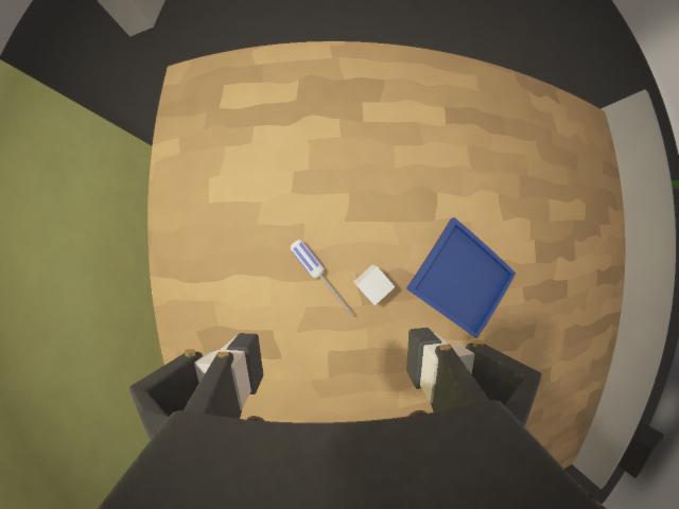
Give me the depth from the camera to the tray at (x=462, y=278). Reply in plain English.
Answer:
About 34.0 cm from the camera.
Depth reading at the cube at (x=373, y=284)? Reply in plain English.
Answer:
Looks like 30.3 cm.
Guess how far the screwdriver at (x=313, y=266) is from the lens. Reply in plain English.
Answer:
Roughly 31.2 cm.
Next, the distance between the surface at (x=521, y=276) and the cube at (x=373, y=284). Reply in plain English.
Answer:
Approximately 24.8 cm.
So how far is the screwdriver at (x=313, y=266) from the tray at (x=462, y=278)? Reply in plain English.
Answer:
I get 20.1 cm.
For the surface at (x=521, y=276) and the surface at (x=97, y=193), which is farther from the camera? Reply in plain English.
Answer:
The surface at (x=97, y=193) is further.
